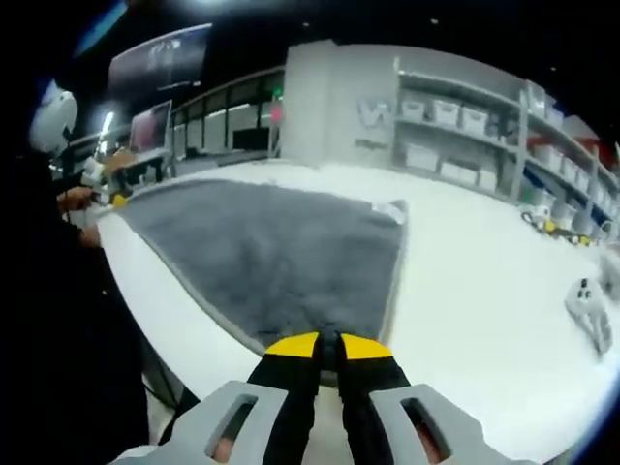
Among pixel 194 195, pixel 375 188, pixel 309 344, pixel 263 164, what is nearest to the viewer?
pixel 309 344

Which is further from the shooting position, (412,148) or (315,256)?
(412,148)

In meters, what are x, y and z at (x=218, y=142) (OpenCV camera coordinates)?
(-2.528, -2.397, 4.129)

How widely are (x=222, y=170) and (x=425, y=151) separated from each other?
6.905 feet

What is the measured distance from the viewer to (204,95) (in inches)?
140.64

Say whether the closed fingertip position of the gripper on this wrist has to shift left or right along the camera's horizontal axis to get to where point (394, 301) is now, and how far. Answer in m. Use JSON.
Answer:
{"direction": "right", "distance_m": 0.048}

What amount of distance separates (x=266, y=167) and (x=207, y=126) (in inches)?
191.23

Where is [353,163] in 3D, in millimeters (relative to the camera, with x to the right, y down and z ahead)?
(432, -1106, 2747)

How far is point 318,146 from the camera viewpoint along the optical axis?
2.649m

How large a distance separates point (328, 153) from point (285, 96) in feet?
3.763

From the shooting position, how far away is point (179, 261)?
7.24 inches

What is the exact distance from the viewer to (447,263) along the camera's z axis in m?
0.213

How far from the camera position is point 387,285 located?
173 mm

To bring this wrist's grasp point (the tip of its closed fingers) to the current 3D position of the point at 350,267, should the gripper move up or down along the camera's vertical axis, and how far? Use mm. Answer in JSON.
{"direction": "up", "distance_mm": 30}

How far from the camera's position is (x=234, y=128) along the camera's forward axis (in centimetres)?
381.0

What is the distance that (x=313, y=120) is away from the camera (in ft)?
8.224

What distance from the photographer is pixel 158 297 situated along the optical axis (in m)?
0.133

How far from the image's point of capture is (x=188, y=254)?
19.7cm

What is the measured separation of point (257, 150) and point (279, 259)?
2974mm

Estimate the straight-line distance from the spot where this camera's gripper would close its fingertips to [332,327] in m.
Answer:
0.005

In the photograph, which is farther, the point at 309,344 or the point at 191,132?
the point at 191,132

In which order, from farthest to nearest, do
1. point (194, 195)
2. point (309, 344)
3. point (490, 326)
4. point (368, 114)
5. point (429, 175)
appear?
point (368, 114) → point (429, 175) → point (194, 195) → point (490, 326) → point (309, 344)

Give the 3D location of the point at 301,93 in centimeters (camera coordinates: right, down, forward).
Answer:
(-29.8, -212.3, 238.9)

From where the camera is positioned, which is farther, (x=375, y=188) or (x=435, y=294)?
(x=375, y=188)

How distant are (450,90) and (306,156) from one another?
2164 mm

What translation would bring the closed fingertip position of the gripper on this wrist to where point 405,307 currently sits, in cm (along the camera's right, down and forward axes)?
(5.5, -0.2, 2.3)
